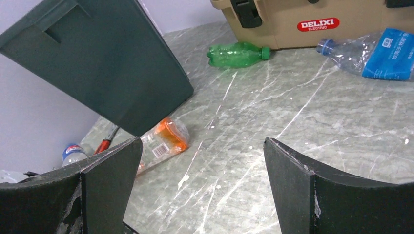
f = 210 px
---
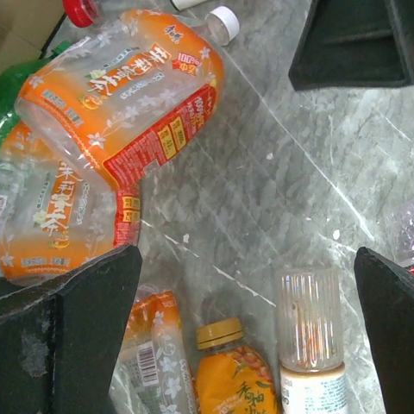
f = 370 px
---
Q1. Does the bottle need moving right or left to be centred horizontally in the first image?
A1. left

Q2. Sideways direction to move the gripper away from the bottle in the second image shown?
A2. left

